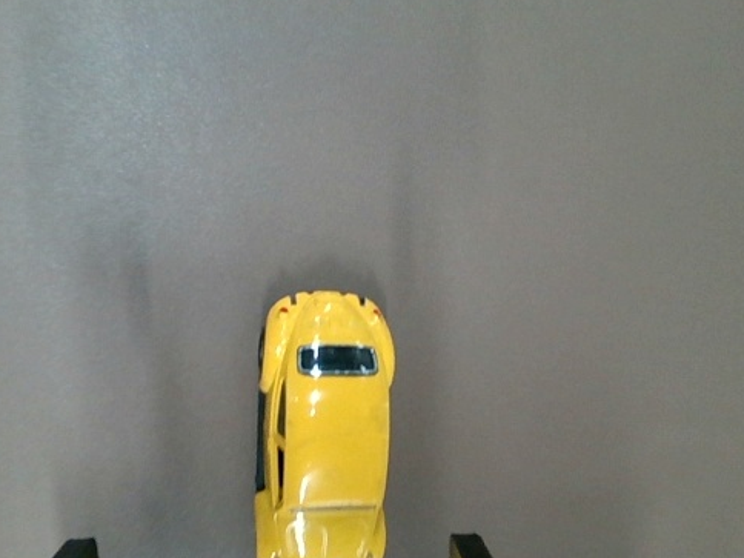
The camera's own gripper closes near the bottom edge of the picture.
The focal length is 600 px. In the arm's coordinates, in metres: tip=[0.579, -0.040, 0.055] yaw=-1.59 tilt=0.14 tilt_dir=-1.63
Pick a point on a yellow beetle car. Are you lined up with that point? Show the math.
Yellow beetle car: at (328, 346)
Going straight down, the gripper lands at: (266, 482)
Gap right in the picture ≈ 0.021 m
Gap up in the picture ≈ 0.047 m
Picture right, in the arm's axes = (cos(yaw), sin(yaw)) = (cos(-1.59), sin(-1.59)) = (-0.019, -1.000)
Picture up, in the arm's axes = (-sin(yaw), cos(yaw)) = (1.000, -0.019)
Move = gap right * picture right + gap up * picture up = 0.021 * (-0.019, -1.000) + 0.047 * (1.000, -0.019) = (0.047, -0.022) m
Goal = tip + move = (0.579, -0.040) + (0.047, -0.022) = (0.626, -0.062) m
Distance to move = sqrt(0.047^2 + (-0.022)^2) = 0.052 m
Lined up (within 0.02 m)? 0.052 >= 0.02, so no
